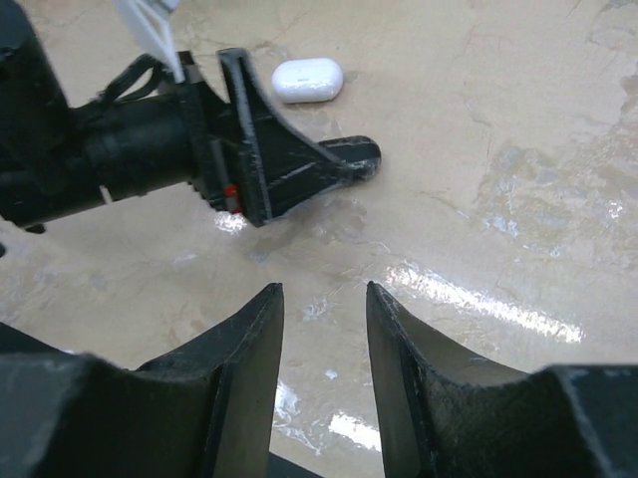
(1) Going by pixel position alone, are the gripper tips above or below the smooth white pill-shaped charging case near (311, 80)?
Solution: Below.
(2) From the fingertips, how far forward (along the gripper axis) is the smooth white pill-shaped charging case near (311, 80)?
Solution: 10.1 in.
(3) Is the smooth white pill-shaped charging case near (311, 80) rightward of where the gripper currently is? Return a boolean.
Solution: False
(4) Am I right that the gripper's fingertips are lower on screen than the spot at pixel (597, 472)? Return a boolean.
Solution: False.
